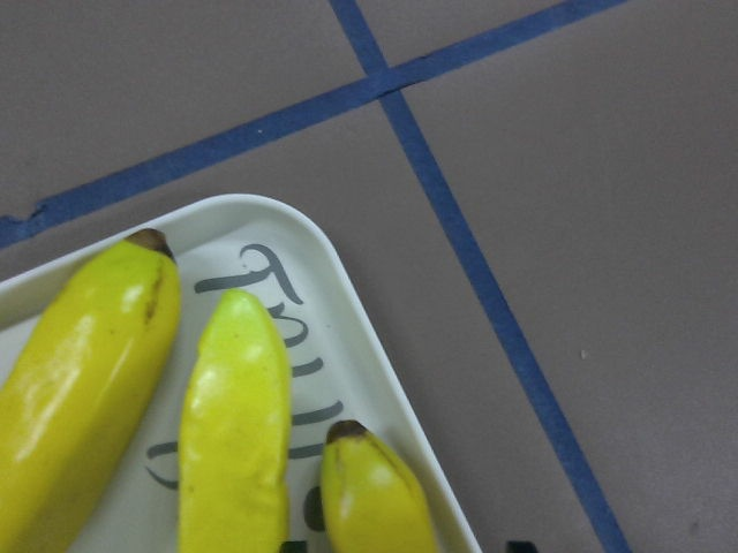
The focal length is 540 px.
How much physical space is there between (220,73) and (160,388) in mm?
115

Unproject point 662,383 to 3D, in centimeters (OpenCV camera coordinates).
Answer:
(11.5, 4.1, 21.0)

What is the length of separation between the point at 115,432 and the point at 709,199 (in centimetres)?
23.9

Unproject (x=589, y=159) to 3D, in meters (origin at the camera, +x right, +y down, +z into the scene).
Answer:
(0.089, -0.049, 0.218)

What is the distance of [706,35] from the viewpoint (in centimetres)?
23.6

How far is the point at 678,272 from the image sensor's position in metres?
0.22

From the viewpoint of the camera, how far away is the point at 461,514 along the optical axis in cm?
18.1

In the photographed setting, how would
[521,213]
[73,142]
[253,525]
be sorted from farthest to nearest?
[521,213] > [73,142] > [253,525]

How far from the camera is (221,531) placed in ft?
0.48

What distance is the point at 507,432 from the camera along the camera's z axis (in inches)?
7.75

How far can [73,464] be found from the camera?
0.14 metres

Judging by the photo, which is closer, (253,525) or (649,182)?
(253,525)

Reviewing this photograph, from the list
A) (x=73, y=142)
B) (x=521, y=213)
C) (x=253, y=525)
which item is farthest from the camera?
(x=521, y=213)

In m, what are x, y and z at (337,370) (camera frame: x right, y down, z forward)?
(-0.011, 0.032, 0.188)

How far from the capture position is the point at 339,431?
166mm

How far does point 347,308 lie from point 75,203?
9.9cm

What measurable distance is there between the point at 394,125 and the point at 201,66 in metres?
0.07

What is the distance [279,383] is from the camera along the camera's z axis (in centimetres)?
15.9

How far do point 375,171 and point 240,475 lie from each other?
11.5 centimetres

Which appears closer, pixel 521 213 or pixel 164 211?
pixel 164 211

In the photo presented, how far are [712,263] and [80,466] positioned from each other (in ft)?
0.78

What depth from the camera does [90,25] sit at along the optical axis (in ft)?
0.63

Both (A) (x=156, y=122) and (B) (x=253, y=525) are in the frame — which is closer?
(B) (x=253, y=525)
